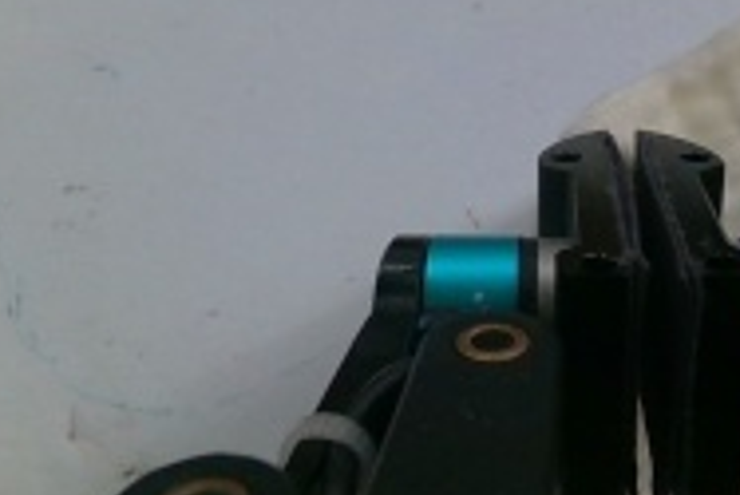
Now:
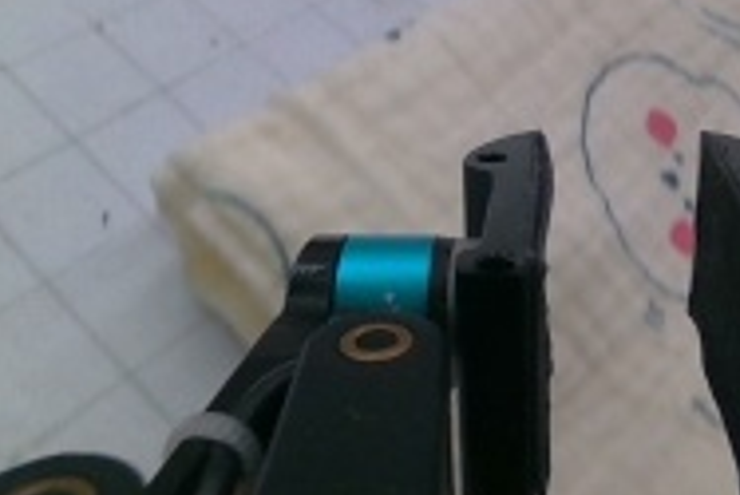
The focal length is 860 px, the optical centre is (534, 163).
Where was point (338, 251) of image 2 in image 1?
on the gripper
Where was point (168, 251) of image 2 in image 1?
out of view
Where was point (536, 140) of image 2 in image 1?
on the gripper
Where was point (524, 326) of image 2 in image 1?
on the gripper
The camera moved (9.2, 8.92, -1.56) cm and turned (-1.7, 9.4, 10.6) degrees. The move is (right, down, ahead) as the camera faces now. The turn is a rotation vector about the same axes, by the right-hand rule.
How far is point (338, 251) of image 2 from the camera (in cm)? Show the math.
Match in image 1: it moves with the camera, so can't triangulate
Depth: about 8.3 cm
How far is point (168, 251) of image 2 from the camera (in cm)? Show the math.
Match in image 1: out of view, so can't triangulate
Depth: about 15.0 cm
